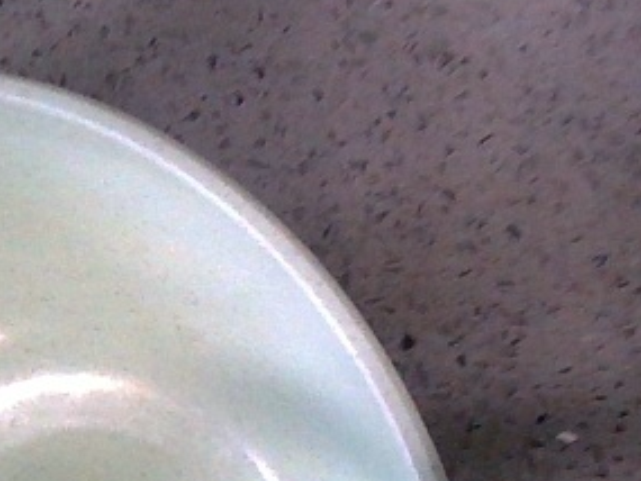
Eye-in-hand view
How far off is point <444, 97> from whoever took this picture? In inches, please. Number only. 6.0
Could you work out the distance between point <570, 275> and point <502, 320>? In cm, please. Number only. 1.3
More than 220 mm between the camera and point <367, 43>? No.
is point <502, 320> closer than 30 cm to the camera Yes.
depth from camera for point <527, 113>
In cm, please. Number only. 15.2
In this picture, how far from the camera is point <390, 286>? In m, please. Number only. 0.147
